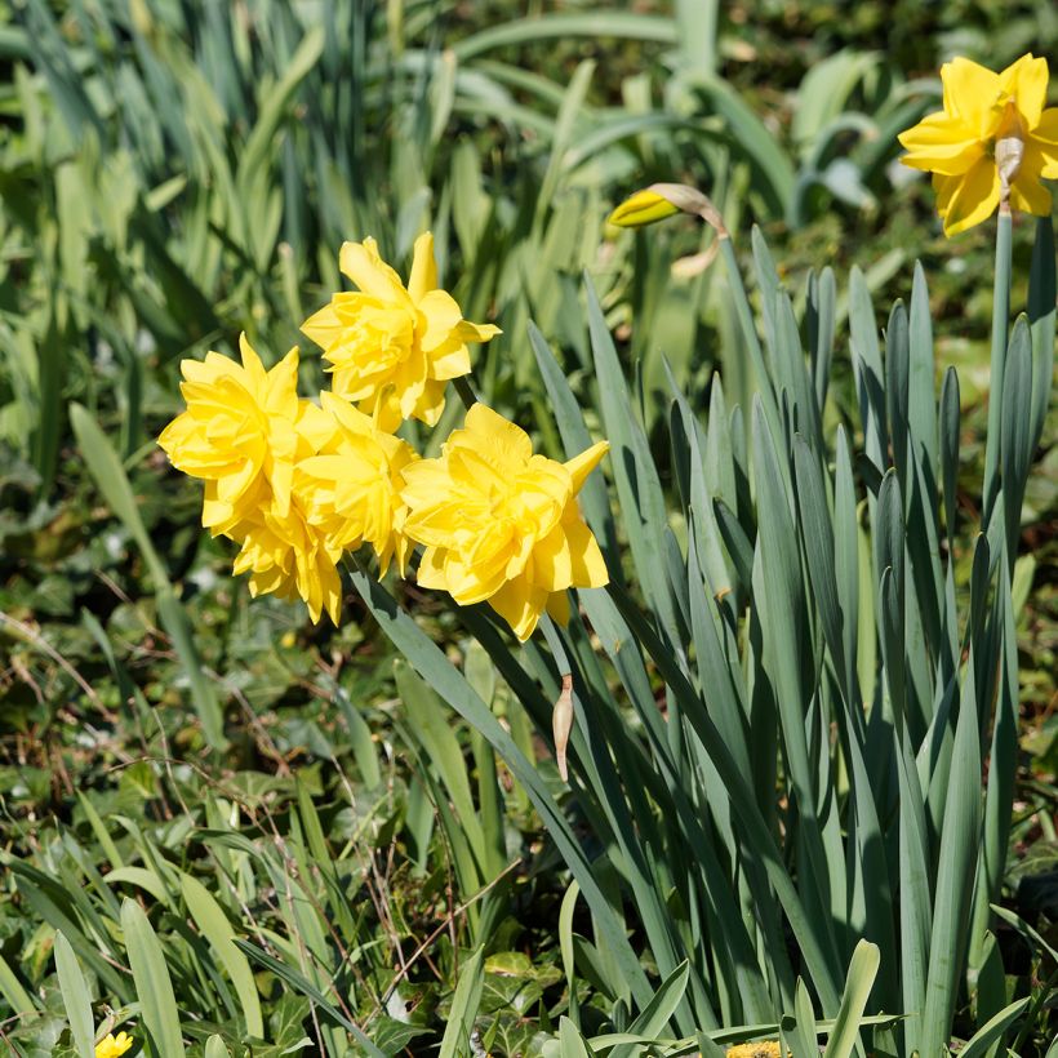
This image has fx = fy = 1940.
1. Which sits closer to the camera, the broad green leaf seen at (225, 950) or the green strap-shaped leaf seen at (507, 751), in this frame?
The green strap-shaped leaf
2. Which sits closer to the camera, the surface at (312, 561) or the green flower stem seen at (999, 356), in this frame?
The surface at (312, 561)
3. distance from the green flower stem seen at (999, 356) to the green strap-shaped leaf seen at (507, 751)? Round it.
About 27 cm
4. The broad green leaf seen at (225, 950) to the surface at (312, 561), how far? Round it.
About 23 cm
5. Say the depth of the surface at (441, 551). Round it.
About 67 cm
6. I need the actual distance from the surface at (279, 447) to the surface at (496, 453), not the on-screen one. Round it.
About 8 cm
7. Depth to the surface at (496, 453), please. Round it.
About 66 cm
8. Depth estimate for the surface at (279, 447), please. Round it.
About 68 cm
